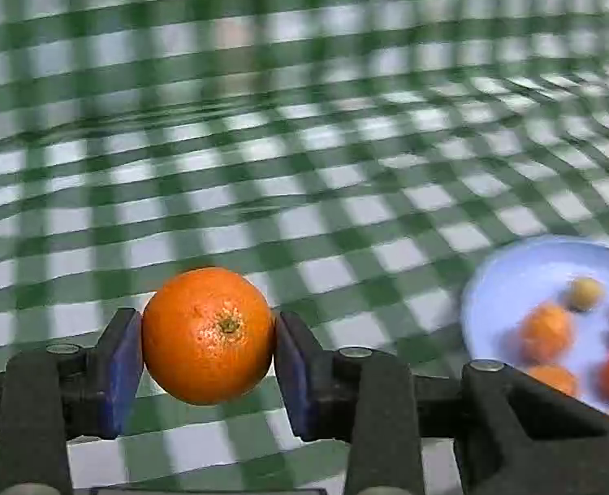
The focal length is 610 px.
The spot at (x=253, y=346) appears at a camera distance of 15 cm.
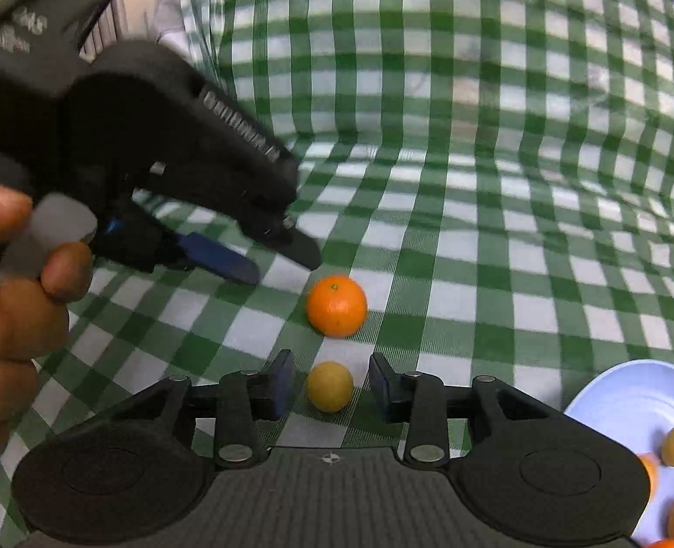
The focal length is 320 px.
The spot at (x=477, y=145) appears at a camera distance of 36 cm.
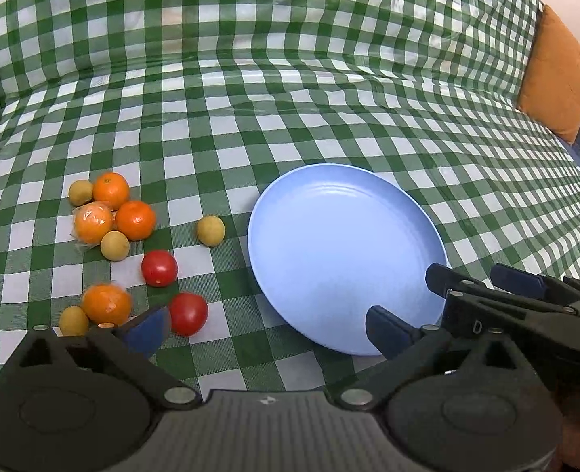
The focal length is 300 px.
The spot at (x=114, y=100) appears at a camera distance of 35 cm.
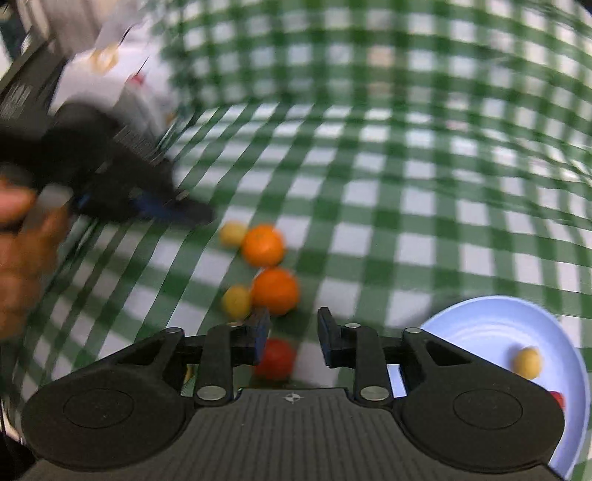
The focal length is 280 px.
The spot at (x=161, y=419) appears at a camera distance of 4 cm.
